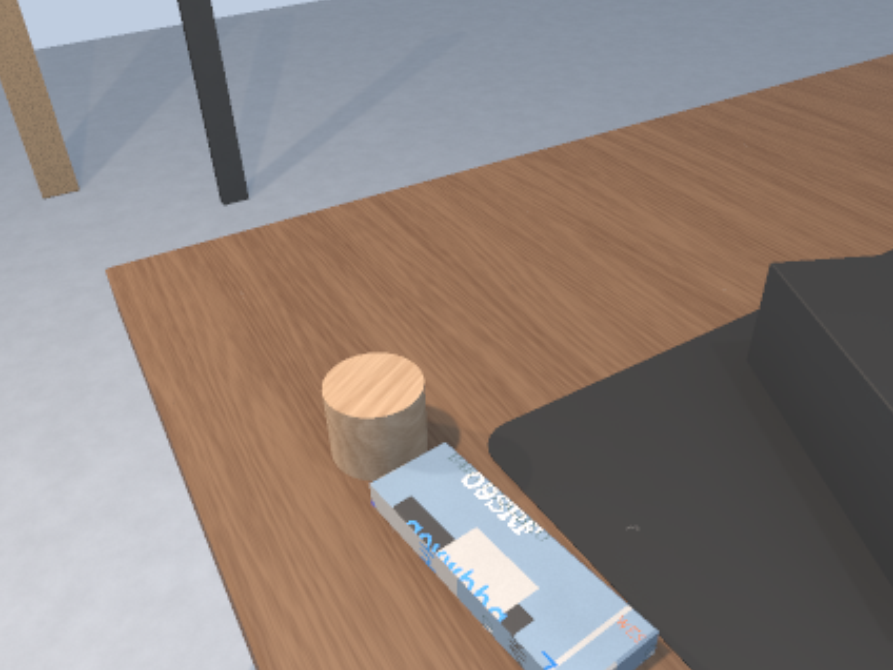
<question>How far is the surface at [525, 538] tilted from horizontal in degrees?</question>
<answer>0</answer>
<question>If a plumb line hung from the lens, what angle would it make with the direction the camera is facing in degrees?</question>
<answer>54</answer>
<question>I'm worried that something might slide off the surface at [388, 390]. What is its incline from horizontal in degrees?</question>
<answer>0</answer>
